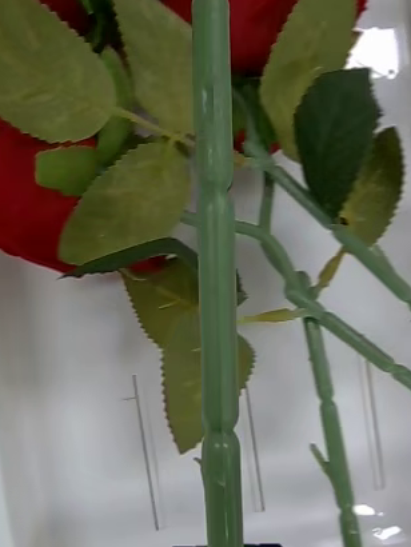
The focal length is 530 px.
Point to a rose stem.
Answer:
(216, 312)

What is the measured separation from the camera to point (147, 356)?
0.244 meters

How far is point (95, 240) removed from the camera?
175mm

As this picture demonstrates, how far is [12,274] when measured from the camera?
23.8 cm

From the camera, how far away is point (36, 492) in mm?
233

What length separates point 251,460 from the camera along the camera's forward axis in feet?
0.805

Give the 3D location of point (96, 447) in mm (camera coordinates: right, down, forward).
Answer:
(-50, 81, 240)

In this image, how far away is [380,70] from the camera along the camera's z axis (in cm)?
26.1

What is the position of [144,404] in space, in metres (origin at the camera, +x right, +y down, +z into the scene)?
(-0.028, 0.061, 0.243)

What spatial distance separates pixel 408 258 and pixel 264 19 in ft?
0.453

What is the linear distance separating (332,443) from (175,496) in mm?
79

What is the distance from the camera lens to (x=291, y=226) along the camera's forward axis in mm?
256

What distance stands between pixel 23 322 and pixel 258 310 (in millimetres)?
109

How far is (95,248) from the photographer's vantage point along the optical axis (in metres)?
0.176

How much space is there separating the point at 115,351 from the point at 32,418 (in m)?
0.048
